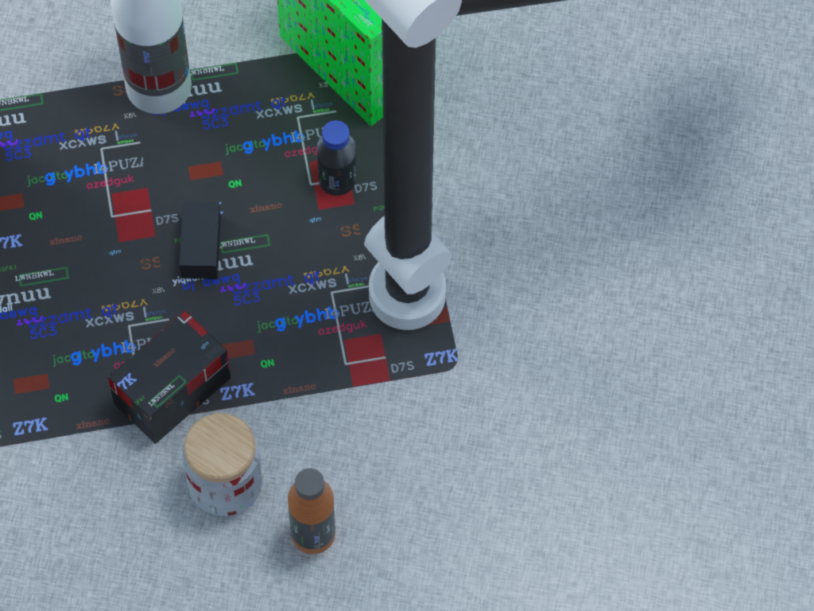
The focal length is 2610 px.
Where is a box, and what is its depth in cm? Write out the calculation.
Pixel: (169, 377)
Opposite edges: (125, 415), (214, 338)
Size in the image = √((214 - 125)² + (415 - 338)²) = 118 px
Physical size ≈ 13.0 cm
Distance = focal length · physical size / size in the image = 2610 · 13.0 / 118 = 287.5 cm
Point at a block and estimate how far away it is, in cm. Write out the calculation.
Pixel: (199, 240)
Opposite edges: (198, 279), (202, 202)
Size in the image = √((202 - 198)² + (279 - 202)²) = 77 px
Physical size ≈ 8.7 cm
Distance = focal length · physical size / size in the image = 2610 · 8.7 / 77 = 294.9 cm
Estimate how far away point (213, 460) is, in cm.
271.3
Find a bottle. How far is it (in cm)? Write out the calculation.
Pixel: (336, 159)
Opposite edges: (317, 159), (354, 157)
Size in the image = √((354 - 317)² + (159 - 157)²) = 37 px
Physical size ≈ 4.2 cm
Distance = focal length · physical size / size in the image = 2610 · 4.2 / 37 = 296.3 cm
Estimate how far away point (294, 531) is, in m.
2.74
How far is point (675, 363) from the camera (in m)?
2.88
